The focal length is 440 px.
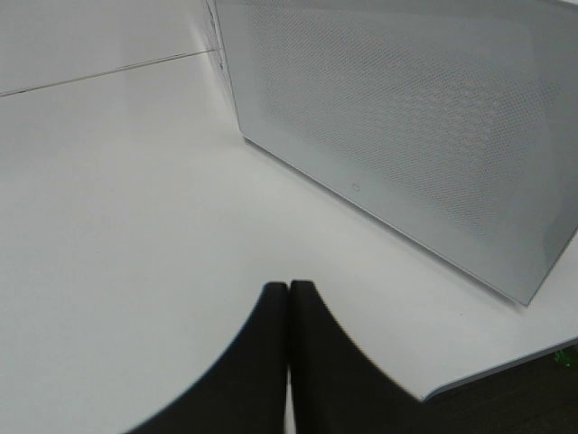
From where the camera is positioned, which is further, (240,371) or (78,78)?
(78,78)

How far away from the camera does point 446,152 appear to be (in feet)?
1.06

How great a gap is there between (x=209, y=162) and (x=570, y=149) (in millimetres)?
370

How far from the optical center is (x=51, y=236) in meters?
0.47

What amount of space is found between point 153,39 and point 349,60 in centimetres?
45.8

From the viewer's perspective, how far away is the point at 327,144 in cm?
43.1

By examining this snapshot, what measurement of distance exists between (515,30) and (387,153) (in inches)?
5.81

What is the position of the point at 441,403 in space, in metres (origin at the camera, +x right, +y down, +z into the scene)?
(0.118, 0.158, 0.345)

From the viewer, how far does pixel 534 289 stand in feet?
1.11

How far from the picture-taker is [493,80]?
265mm

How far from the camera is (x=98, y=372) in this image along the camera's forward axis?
0.36m

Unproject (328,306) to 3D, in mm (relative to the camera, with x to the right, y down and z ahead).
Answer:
(35, 94, 386)

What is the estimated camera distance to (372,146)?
0.38 meters

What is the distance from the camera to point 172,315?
1.284 ft

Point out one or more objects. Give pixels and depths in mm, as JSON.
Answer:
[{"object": "open door", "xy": [406, 136], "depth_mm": 345}]

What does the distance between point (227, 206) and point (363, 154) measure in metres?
0.16

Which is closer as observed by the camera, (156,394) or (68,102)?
(156,394)

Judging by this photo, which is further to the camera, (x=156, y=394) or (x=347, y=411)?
(x=156, y=394)
